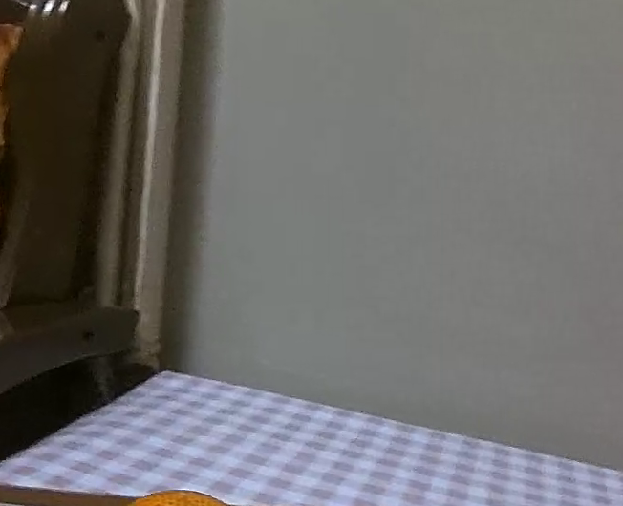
- the surface at <164, 466> vs the surface at <473, 19> closest: the surface at <164, 466>
- estimated depth of the surface at <299, 347>: 27.8 inches
- the surface at <253, 30> camera distance: 28.0 inches
- the surface at <413, 73> depth from viewpoint: 26.3 inches
- estimated depth of the surface at <181, 108>: 29.0 inches
- the surface at <218, 146> depth from viewpoint: 28.5 inches
